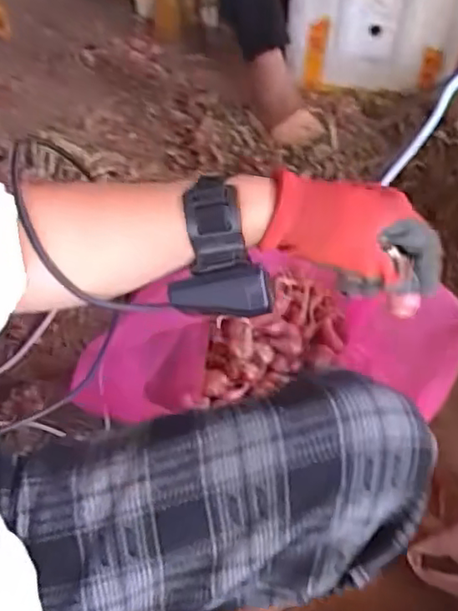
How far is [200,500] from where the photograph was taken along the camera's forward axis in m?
0.420

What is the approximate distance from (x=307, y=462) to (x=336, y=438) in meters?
0.027

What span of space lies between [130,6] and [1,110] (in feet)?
1.583

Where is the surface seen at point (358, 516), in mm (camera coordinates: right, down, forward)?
(94, 155, 426)

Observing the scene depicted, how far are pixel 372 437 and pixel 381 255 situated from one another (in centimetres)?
13.1

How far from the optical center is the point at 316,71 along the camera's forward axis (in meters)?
1.607

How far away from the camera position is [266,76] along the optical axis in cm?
146.0

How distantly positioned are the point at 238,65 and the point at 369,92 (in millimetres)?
325

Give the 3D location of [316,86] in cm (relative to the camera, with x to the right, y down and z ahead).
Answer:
(22.5, -55.2, 162.7)

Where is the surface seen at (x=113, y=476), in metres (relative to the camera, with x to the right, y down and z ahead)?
(-0.085, 0.126, 0.436)

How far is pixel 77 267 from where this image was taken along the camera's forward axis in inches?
17.19

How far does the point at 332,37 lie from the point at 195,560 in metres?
1.409

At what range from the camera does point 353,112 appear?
5.115 feet

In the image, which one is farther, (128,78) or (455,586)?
(128,78)

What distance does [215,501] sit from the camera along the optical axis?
16.73 inches

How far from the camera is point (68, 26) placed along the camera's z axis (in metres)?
1.741

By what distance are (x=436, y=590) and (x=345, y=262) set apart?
61.1cm

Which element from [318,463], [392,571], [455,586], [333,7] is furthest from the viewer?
[333,7]

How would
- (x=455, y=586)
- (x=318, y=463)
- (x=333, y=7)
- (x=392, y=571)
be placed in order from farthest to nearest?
1. (x=333, y=7)
2. (x=392, y=571)
3. (x=455, y=586)
4. (x=318, y=463)

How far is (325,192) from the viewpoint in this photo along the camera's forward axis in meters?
0.431

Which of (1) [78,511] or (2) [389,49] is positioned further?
(2) [389,49]

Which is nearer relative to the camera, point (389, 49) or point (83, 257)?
point (83, 257)

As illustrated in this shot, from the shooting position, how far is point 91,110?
154.1cm
